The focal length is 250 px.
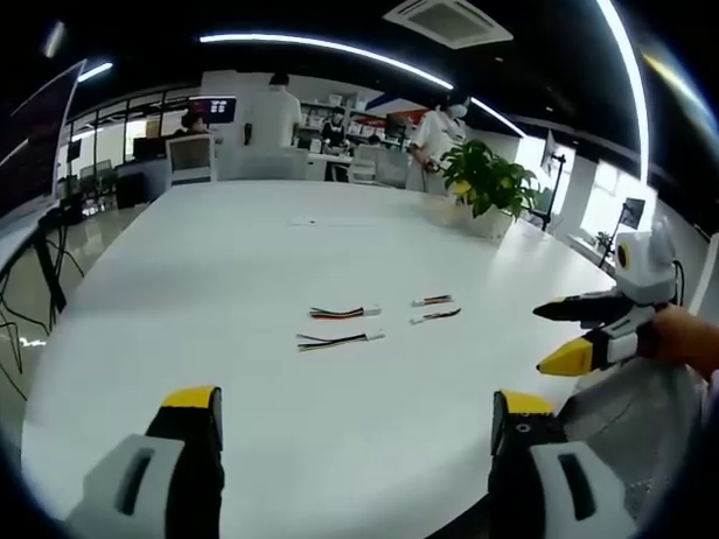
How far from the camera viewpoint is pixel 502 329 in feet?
1.077

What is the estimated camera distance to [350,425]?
176 millimetres

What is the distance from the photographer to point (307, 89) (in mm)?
4527

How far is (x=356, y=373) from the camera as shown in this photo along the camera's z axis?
0.227 metres

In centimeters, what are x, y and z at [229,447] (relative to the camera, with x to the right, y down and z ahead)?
(-10.1, 13.5, 13.2)

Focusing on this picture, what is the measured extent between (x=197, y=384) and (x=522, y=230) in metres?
1.516

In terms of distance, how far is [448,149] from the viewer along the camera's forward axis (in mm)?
1410

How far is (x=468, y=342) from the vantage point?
293mm

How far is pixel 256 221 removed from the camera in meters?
0.545

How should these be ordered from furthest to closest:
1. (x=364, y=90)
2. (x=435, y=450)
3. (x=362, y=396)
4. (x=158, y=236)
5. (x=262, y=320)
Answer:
(x=364, y=90) > (x=158, y=236) > (x=262, y=320) > (x=362, y=396) > (x=435, y=450)

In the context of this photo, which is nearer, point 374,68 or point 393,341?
point 393,341

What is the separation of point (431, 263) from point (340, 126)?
4.610 meters

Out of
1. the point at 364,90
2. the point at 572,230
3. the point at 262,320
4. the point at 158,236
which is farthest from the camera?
the point at 364,90

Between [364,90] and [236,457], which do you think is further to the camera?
[364,90]

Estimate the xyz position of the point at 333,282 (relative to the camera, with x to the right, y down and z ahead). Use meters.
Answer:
(-0.039, 0.020, 0.367)

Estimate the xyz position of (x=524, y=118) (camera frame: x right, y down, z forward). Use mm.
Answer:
(3898, -3659, 4057)

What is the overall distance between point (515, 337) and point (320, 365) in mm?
292

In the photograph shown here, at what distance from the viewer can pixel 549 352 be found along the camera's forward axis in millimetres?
288

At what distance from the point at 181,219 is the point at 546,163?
253.1cm

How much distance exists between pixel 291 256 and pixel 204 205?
41.7 cm

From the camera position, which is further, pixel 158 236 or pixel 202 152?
pixel 202 152

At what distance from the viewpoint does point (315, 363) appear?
0.230m

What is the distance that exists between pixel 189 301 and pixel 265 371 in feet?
0.505
